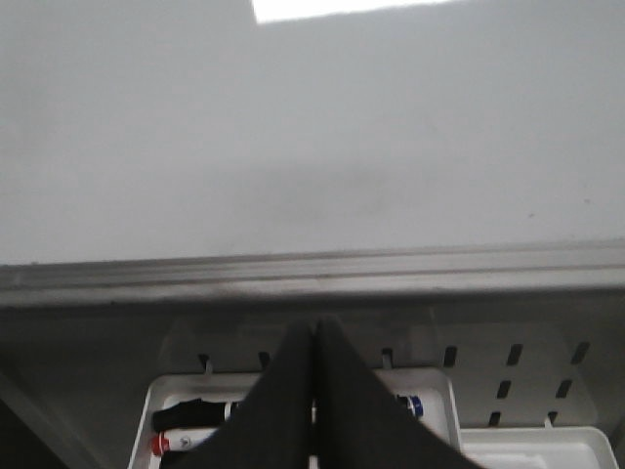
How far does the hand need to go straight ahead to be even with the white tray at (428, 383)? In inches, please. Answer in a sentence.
In the gripper's forward direction, the gap from the tips to the white tray at (428, 383) measures 6.2 inches.
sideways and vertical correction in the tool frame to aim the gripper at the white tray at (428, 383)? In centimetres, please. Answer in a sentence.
The sideways and vertical offset from the gripper's axis to the white tray at (428, 383) is 7.5 centimetres right and 13.7 centimetres down.
